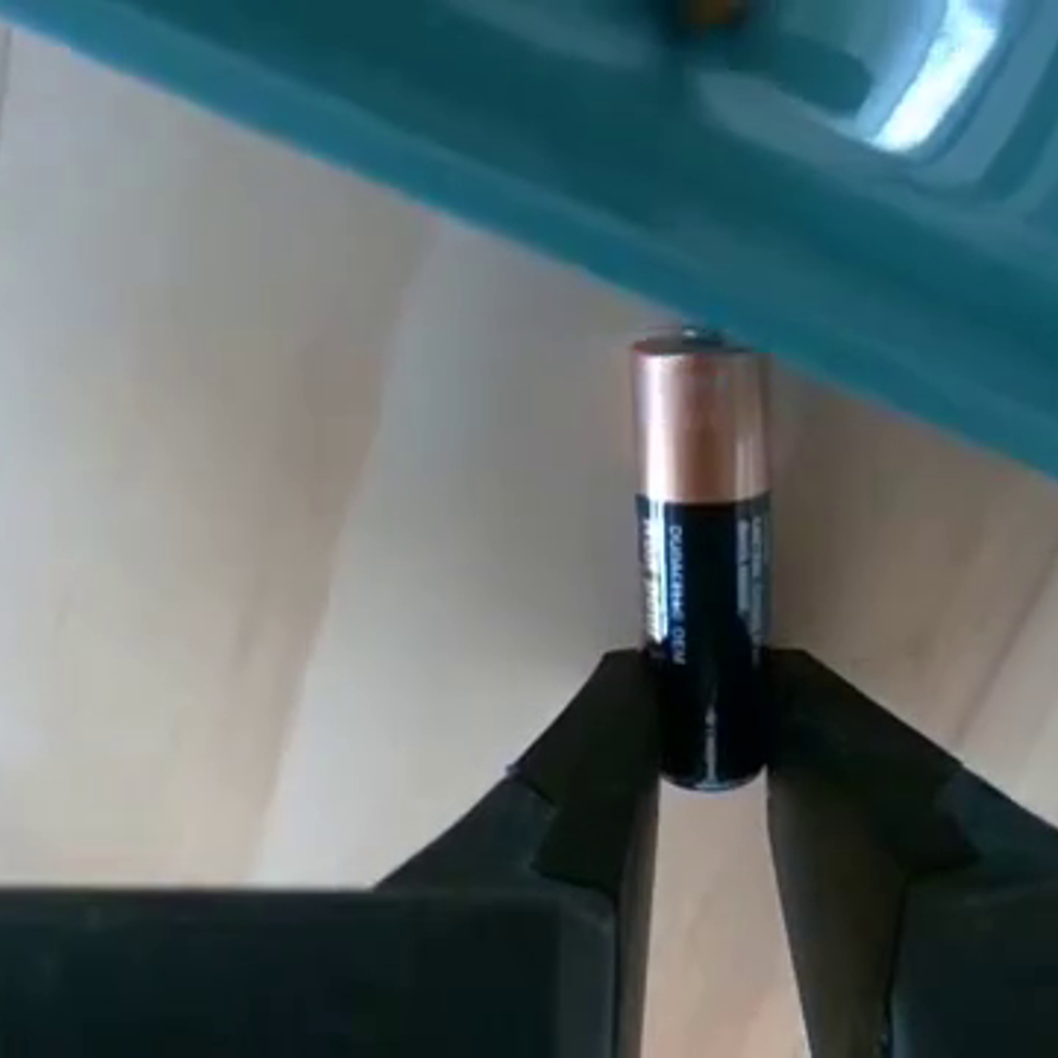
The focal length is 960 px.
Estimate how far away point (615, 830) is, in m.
0.067
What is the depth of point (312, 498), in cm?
10.8
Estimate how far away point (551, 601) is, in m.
0.112
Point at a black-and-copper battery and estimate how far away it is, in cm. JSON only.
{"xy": [695, 371], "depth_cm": 8.8}
